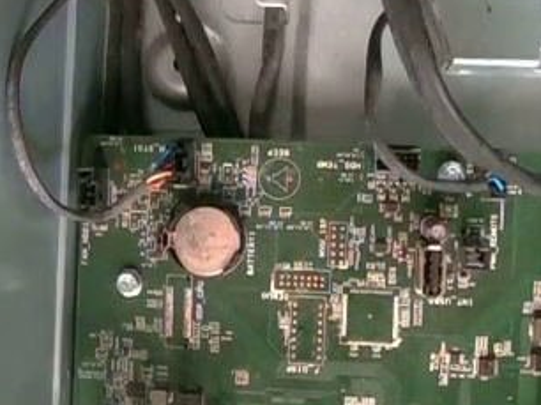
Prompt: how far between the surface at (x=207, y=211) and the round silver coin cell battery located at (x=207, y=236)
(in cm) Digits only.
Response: 0.7

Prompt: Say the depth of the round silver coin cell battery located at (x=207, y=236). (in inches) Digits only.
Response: 8.1

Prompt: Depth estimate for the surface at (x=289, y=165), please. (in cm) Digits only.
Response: 20.9

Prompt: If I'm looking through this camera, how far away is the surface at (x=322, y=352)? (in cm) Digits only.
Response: 20.8

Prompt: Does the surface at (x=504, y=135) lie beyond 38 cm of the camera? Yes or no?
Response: no

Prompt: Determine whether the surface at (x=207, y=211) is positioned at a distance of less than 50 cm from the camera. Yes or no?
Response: yes

